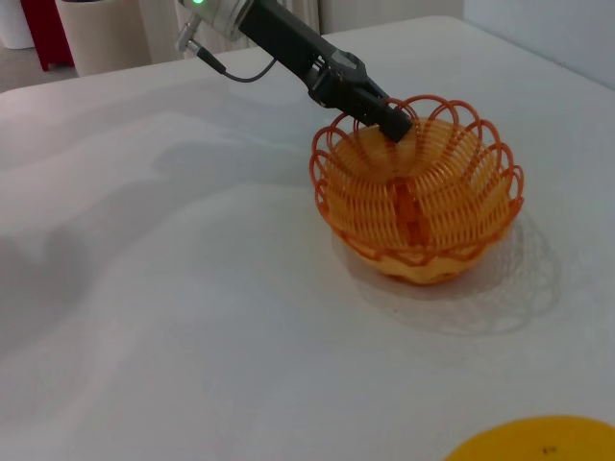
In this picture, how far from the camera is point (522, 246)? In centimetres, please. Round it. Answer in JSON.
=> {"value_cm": 37}
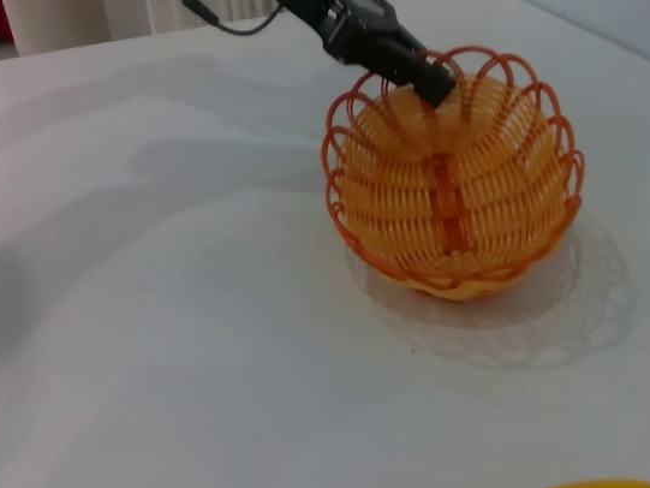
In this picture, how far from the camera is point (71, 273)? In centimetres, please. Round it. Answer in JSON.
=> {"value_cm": 40}
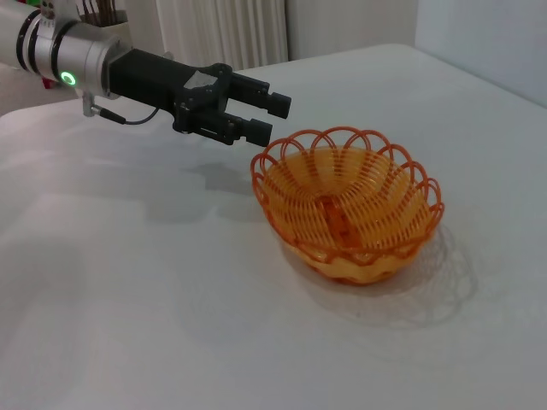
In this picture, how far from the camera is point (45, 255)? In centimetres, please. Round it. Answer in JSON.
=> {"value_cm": 40}
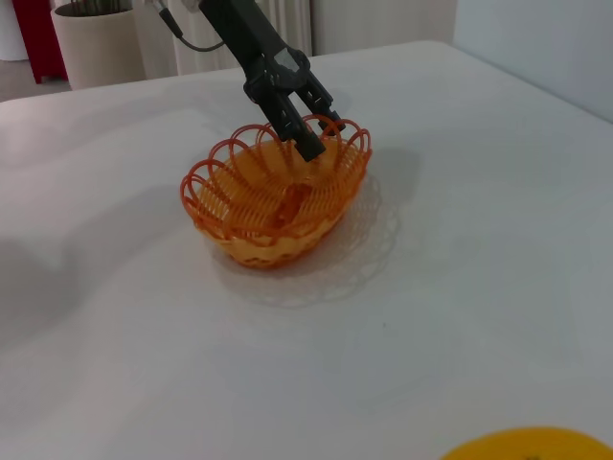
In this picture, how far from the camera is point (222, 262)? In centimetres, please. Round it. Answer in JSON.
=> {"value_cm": 40}
